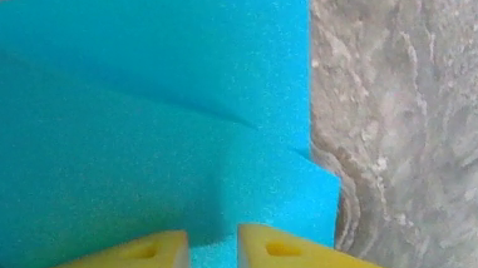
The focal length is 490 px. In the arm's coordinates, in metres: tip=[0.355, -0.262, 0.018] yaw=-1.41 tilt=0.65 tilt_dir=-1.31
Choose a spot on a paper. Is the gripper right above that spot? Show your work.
Paper: at (106, 104)
Going straight down, the gripper lands at: (203, 249)
Error right in the picture ≈ -0.017 m
Error up in the picture ≈ 0.036 m
Picture right, in the arm's axes = (cos(yaw), sin(yaw)) = (cos(-1.41), sin(-1.41)) = (0.160, -0.987)
Picture up, in the arm's axes = (-sin(yaw), cos(yaw)) = (0.987, 0.160)
Move = error right × picture right + error up × picture up = -0.017 × (0.160, -0.987) + 0.036 × (0.987, 0.160) = (0.033, 0.023) m
Target = tip + move = (0.355, -0.262) + (0.033, 0.023) = (0.388, -0.239) m
Length of the move = √(0.033² + 0.023²) = 0.040 m
Lined up (within 0.02 m)? 0.040 ≥ 0.02, so no
